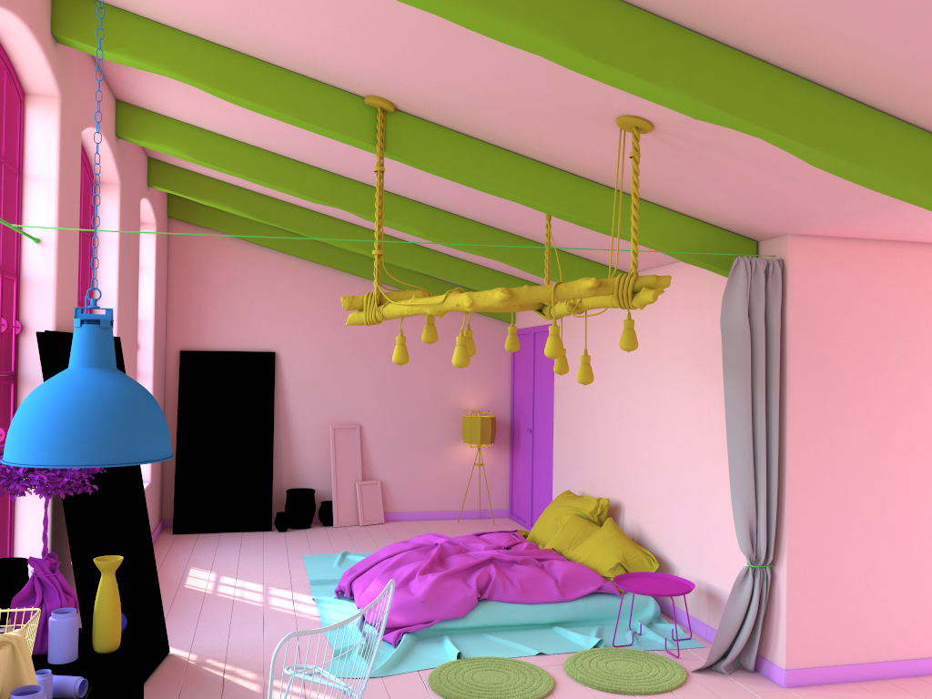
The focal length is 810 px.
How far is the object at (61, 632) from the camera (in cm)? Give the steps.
Edge pixels: (64, 607), (62, 664)
True size ≈ 23.1 cm
Size in the image = √((64 - 62)² + (664 - 607)²) = 57 px
Depth = focal length · true size / size in the image = 810 · 23.1 / 57 = 328.3 cm
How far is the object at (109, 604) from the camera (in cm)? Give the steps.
Edge pixels: (108, 555), (106, 653)
True size ≈ 41.2 cm
Size in the image = √((108 - 106)² + (653 - 555)²) = 98 px
Depth = focal length · true size / size in the image = 810 · 41.2 / 98 = 340.5 cm
